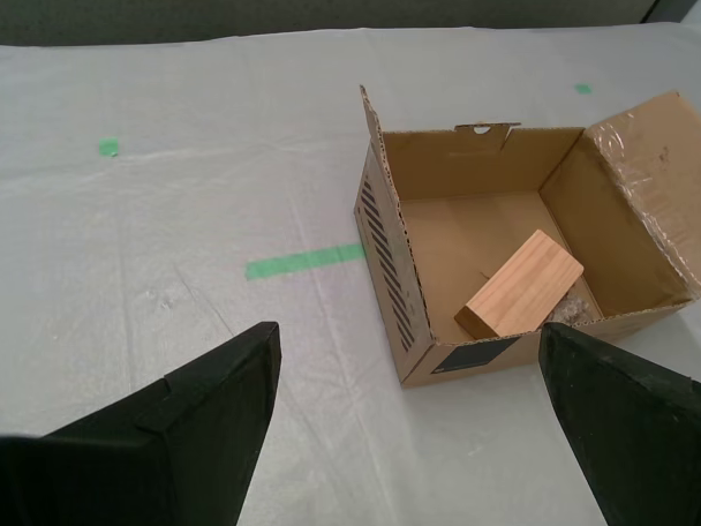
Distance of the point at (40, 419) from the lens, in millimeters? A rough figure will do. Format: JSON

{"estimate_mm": 340}

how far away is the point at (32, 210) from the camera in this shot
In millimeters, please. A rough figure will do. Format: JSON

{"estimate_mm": 436}

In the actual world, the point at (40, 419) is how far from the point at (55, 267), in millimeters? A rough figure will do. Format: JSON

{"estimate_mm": 135}

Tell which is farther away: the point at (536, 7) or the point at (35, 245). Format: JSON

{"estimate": "point at (536, 7)"}

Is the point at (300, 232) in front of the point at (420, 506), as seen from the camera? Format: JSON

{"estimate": false}

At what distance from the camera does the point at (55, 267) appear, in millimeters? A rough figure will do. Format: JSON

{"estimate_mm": 408}

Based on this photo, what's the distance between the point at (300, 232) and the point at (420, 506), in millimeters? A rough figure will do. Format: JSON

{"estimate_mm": 272}

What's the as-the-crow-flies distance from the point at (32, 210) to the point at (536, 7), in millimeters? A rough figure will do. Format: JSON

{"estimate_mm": 961}

